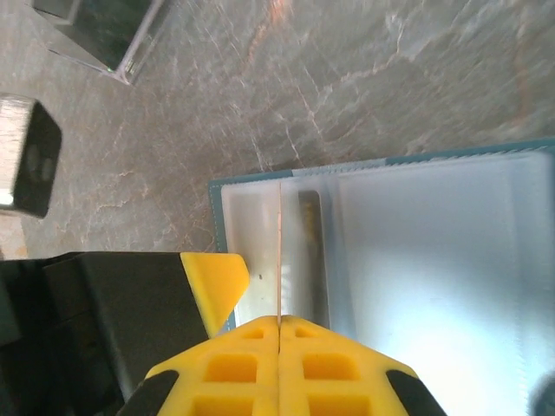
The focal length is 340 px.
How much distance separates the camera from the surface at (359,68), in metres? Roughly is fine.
0.12
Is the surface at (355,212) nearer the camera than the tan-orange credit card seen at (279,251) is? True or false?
True.
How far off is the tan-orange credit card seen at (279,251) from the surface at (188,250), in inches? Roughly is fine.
4
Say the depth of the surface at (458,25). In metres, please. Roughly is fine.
0.10
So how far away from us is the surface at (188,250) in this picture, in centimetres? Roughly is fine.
21
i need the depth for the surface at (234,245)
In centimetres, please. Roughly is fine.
17
